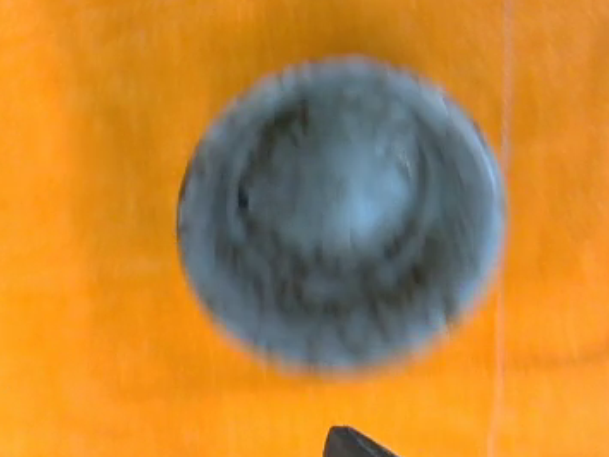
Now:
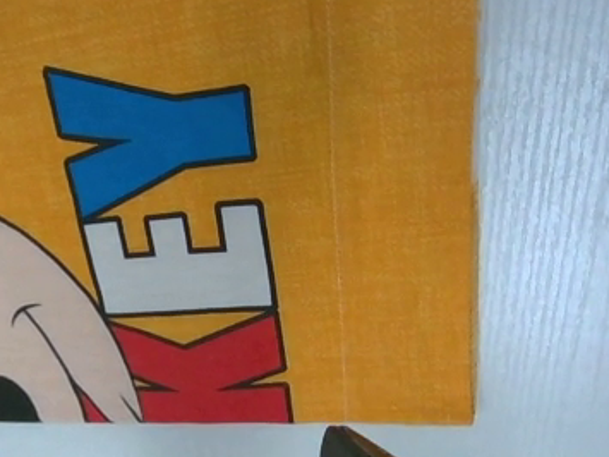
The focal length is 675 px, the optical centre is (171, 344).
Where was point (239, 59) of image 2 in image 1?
out of view
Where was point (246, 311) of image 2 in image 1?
out of view
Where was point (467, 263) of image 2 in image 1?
out of view
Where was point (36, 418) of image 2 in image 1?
out of view
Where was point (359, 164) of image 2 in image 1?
out of view
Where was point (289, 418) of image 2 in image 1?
out of view
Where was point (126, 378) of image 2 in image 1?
out of view
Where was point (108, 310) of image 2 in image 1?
out of view
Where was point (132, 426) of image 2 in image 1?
out of view
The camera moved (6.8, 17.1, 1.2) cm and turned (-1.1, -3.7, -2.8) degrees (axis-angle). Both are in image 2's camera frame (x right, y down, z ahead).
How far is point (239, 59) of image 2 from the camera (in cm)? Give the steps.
In image 1: out of view, so can't triangulate
Depth ≈ 22.2 cm
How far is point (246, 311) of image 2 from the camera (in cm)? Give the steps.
In image 1: out of view, so can't triangulate
Depth ≈ 26.3 cm
